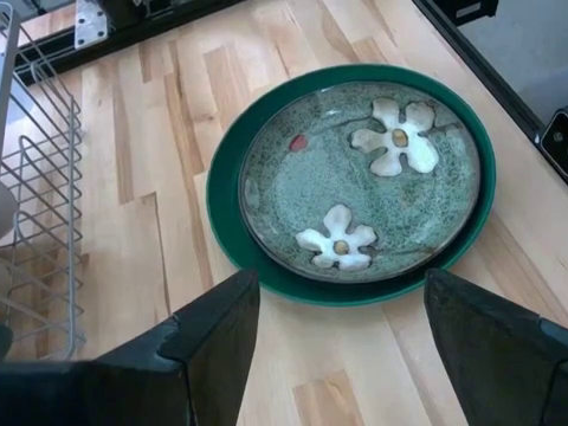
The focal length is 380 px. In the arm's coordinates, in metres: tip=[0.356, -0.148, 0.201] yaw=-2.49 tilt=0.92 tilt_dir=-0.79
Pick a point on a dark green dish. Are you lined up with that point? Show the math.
Dark green dish: at (227, 225)
Where the gripper would land if lowered vertically: (372, 388)
Gap right in the picture ≈ -0.111 m
Gap up in the picture ≈ 0.127 m
Picture right, in the arm's axes = (cos(yaw), sin(yaw)) = (cos(-2.49), sin(-2.49)) = (-0.795, -0.606)
Picture up, in the arm's axes = (-sin(yaw), cos(yaw)) = (0.606, -0.795)
Move = gap right × picture right + gap up × picture up = -0.111 × (-0.795, -0.606) + 0.127 × (0.606, -0.795) = (0.165, -0.034) m
Goal = tip + move = (0.356, -0.148) + (0.165, -0.034) = (0.521, -0.182) m
Length of the move = √(0.165² + (-0.034)²) = 0.168 m
Lined up (within 0.02 m)? 0.168 ≥ 0.02, so no
